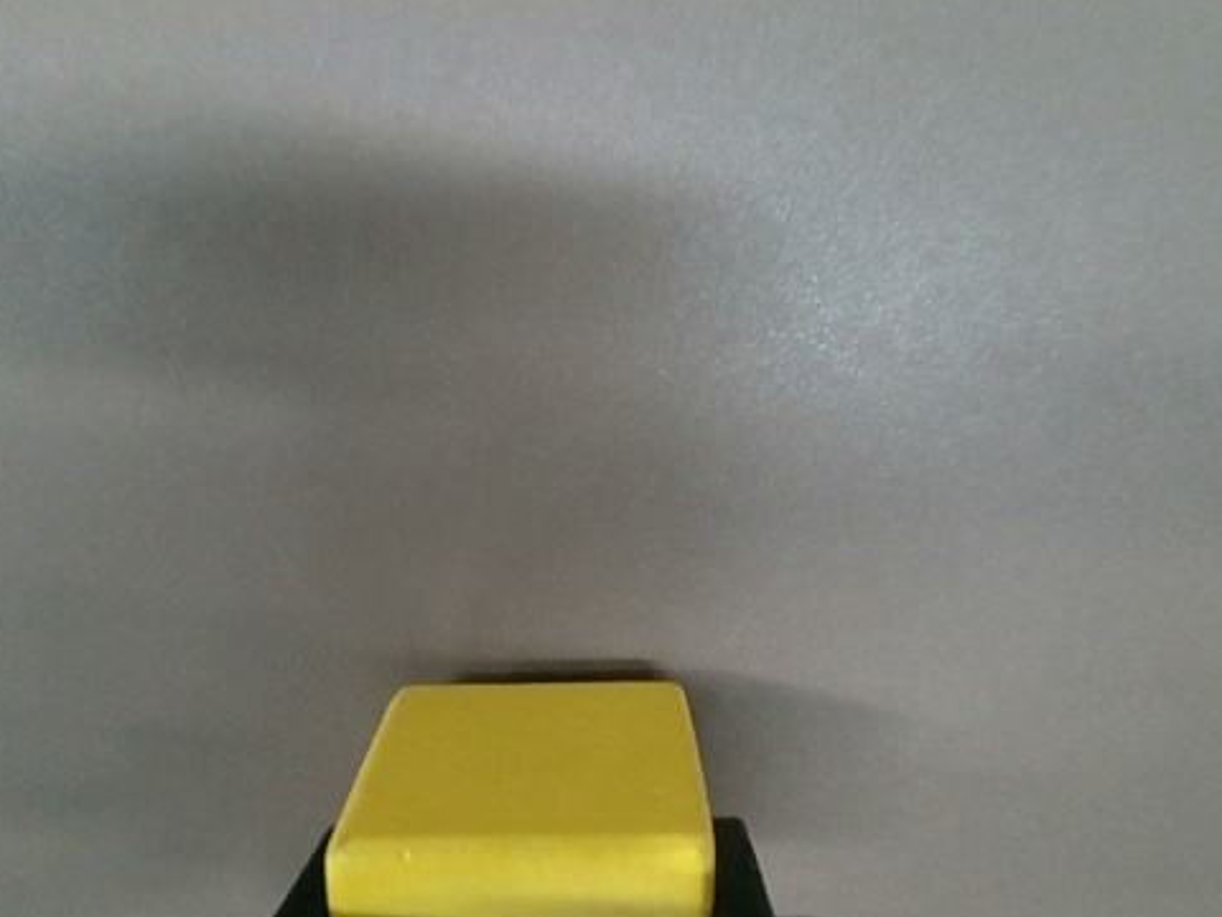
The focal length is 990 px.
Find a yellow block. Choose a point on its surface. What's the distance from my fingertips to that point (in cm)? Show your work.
Where the fingertips would meet: at (534, 869), depth ≈ 16.4 cm
Yellow block: at (523, 839), depth ≈ 12.5 cm
Ahead = object depth − fingertip depth = 12.5 − 16.4 = -3.9 cm
Right of the fingertips ≈ 0.1 cm
Down from the fingertips ≈ -1.8 cm
Total distance = √(ahead² + right² + down²) = √((-3.9)² + 0.1² + (-1.8)²) = 4.3 cm
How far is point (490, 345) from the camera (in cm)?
16.0
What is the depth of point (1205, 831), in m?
0.184
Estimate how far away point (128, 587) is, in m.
0.167
